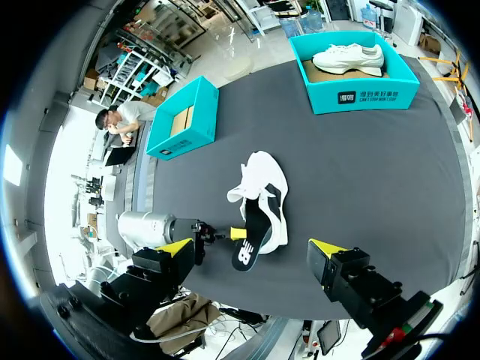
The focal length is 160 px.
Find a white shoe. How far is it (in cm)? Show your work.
Position in the image: (264, 181)
Endpoints: (242, 164), (287, 242)
Span in pixels = √((287 - 242)² + (242 - 164)²) = 90 px
Actual span ≈ 25.2 cm
Distance from the camera = focal length · actual span / span in pixels = 160 · 25.2 / 90 = 44.8 cm
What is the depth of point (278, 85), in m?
0.524
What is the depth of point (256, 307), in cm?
42.3
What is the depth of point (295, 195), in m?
0.438
